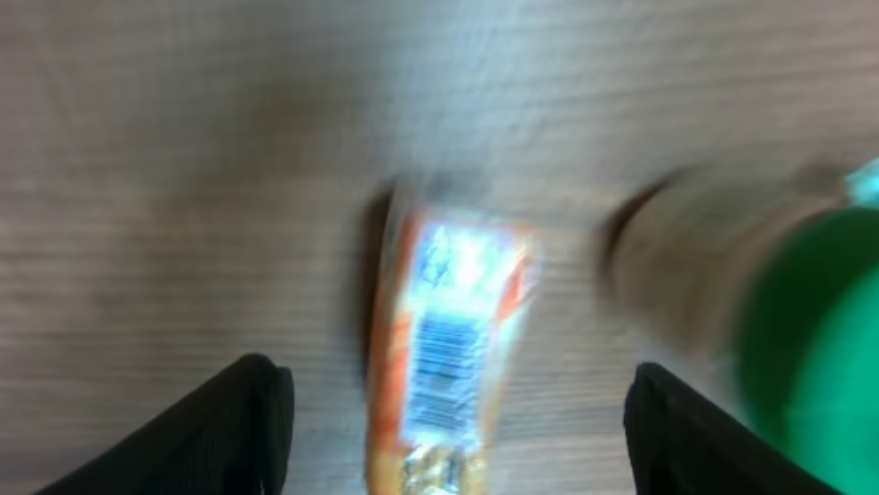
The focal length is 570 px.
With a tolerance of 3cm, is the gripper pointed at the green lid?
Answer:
nope
